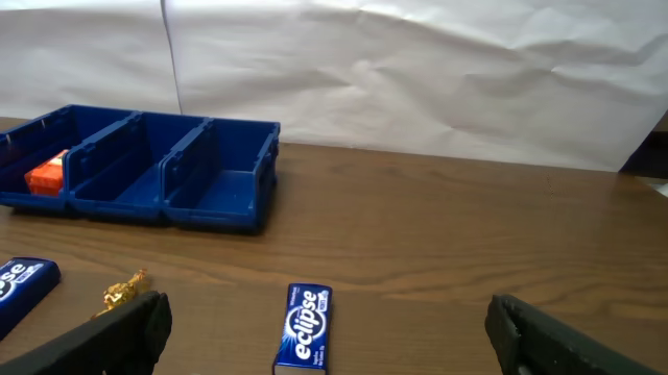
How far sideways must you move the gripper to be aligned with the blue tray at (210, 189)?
6.6 inches to the left.
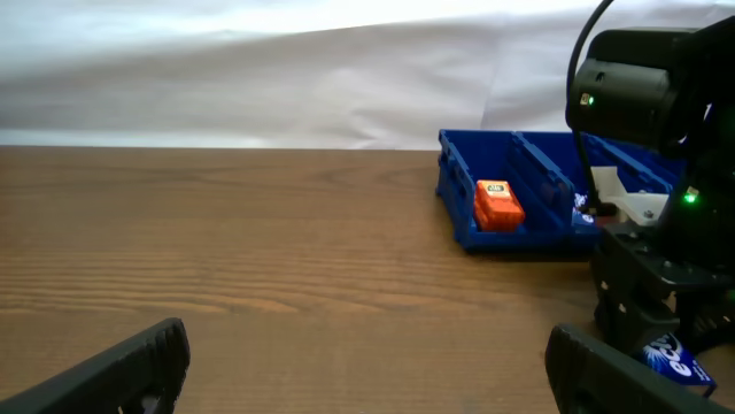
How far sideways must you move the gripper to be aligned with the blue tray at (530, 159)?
6.8 inches to the right.
